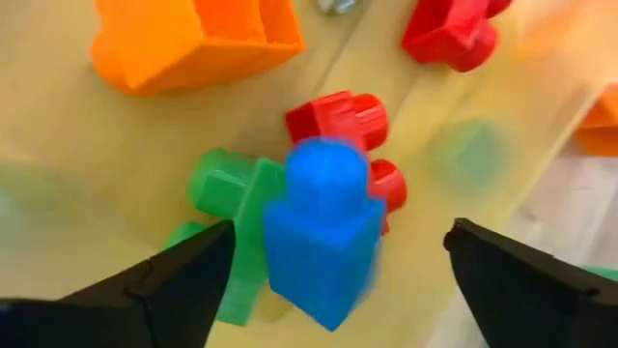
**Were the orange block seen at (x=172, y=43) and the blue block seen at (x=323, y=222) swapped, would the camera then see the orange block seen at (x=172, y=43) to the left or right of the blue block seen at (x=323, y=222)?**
right

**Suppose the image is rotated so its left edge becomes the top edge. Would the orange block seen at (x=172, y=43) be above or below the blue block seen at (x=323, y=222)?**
above

